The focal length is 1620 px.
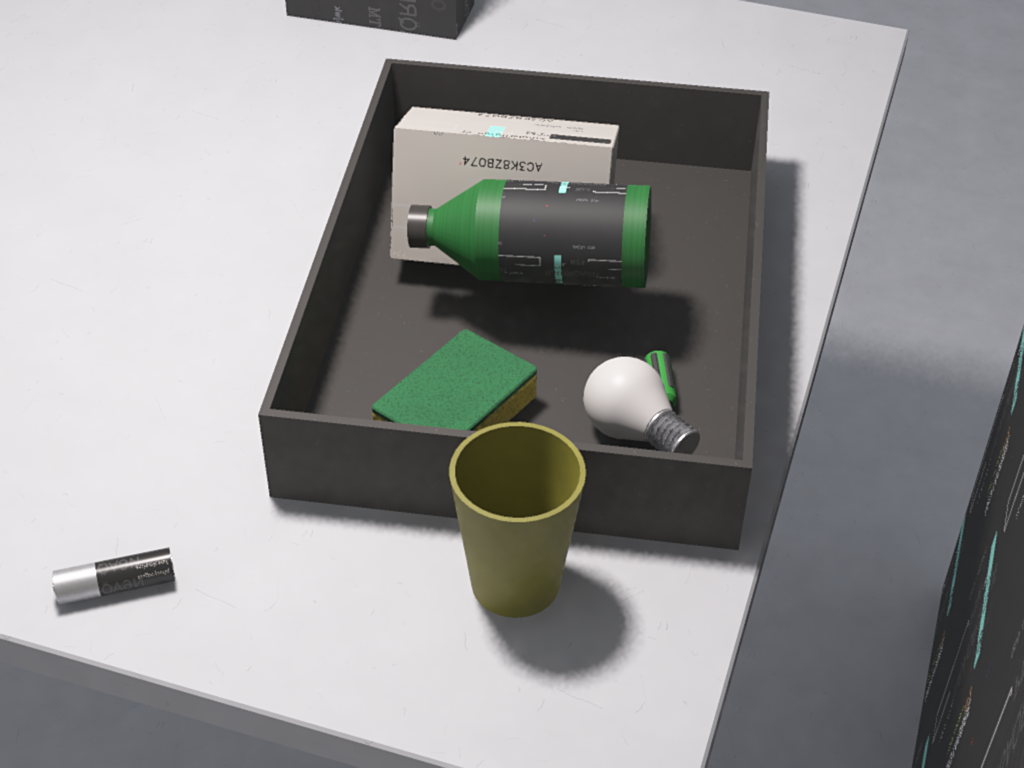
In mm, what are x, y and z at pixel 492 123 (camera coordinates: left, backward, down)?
(14, -1160, -187)

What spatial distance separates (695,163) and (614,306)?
186mm

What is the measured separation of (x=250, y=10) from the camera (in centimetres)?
146.0

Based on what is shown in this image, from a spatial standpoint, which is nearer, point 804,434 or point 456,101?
point 456,101

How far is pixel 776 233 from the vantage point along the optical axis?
1.236m

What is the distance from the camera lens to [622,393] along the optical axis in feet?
3.398

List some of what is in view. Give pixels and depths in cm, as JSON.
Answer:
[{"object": "bottle", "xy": [542, 232], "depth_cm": 107.4}, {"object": "cup", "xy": [516, 488], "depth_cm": 97.3}]

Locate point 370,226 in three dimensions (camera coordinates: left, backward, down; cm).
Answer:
(10.8, -123.3, -12.0)

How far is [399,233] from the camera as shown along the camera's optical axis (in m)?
1.159

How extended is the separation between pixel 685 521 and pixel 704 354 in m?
0.175

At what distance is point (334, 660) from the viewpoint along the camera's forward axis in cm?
94.5

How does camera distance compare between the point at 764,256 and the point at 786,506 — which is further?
the point at 786,506

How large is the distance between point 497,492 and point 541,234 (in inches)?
7.70

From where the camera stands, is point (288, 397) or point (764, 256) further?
point (764, 256)

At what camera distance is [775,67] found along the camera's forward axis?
140.2 centimetres

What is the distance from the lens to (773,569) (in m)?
1.950

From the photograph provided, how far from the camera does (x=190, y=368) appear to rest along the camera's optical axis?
1.122 metres

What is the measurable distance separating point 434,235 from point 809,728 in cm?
91.9
